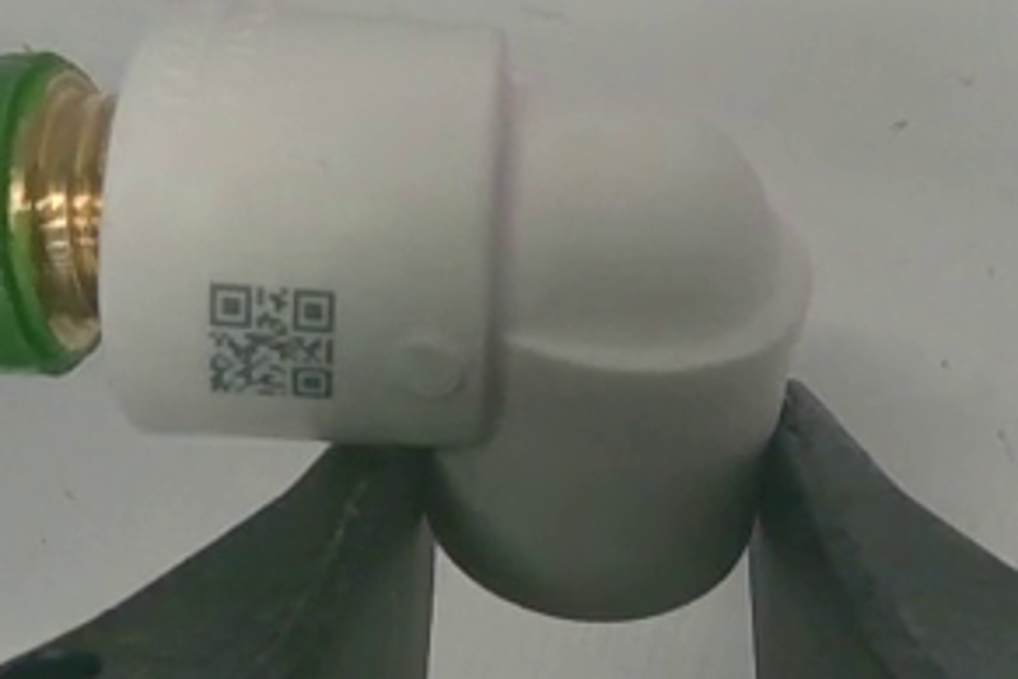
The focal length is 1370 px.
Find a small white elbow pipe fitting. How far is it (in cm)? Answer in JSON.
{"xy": [369, 239], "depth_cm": 10.3}
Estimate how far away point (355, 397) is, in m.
0.108
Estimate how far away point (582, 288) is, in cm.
10.8
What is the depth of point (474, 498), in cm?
12.1
